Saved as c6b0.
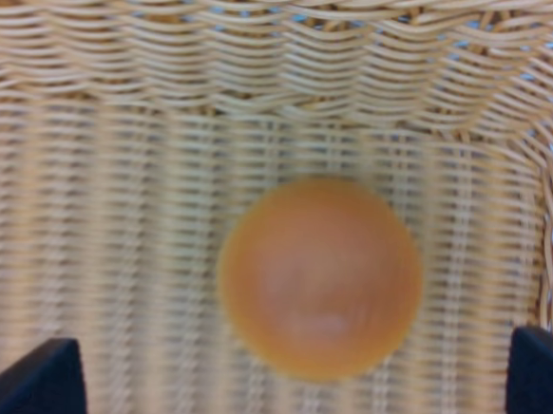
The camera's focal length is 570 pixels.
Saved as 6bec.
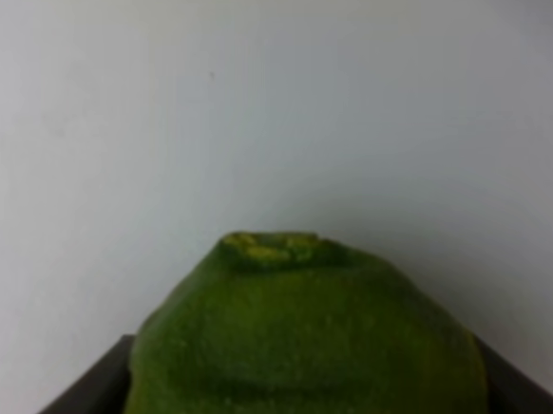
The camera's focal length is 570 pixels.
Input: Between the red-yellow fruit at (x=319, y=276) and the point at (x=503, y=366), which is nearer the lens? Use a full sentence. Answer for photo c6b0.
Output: In the depth comparison of the point at (x=503, y=366) and the red-yellow fruit at (x=319, y=276), the closer one is the red-yellow fruit at (x=319, y=276).
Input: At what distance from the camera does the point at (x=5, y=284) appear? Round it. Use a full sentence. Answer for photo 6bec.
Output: The camera is separated from the point at (x=5, y=284) by 0.14 m.
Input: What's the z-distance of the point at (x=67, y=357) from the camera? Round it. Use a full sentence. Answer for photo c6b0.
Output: The distance between the lens and the point at (x=67, y=357) is 0.11 m.
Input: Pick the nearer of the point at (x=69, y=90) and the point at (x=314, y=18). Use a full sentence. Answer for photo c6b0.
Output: From the camera's viewpoint, the closer of the point at (x=69, y=90) and the point at (x=314, y=18) is the point at (x=314, y=18).
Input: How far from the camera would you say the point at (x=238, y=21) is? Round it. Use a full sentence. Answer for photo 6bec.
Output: The photo places the point at (x=238, y=21) at a depth of 0.14 m.
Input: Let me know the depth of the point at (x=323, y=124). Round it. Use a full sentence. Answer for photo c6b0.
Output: The point at (x=323, y=124) has a depth from the camera of 0.22 m.
